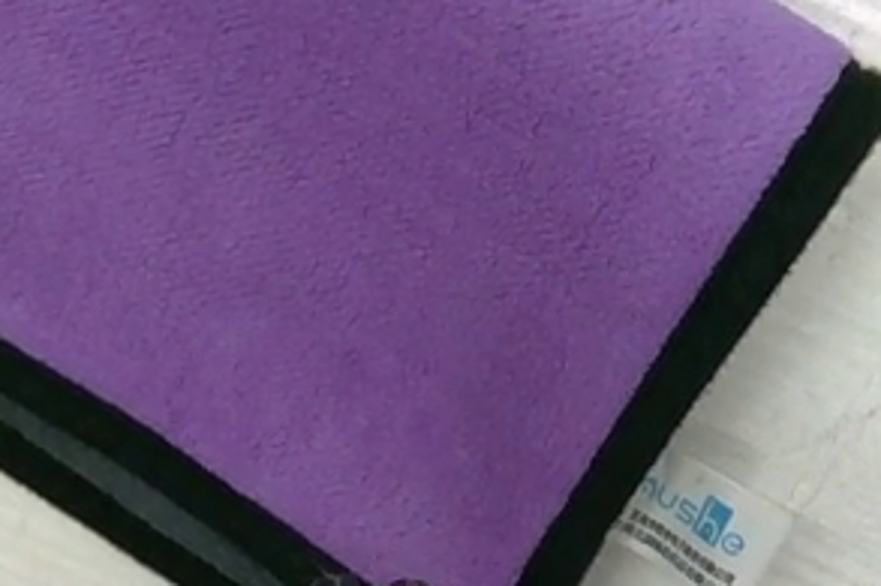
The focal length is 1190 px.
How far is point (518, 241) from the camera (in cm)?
21.1
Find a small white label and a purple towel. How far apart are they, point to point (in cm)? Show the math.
Small white label: at (702, 524), depth ≈ 21.7 cm
Purple towel: at (181, 64), depth ≈ 21.8 cm
Gap in the image plane ≈ 12.8 cm
Depth gap = 21.8 - 21.7 = 0.1 cm
Distance = √(gap in the image plane² + depth gap²) = √(12.8² + 0.1²) = 12.8 cm
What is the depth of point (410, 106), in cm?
21.2
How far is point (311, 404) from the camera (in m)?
0.225
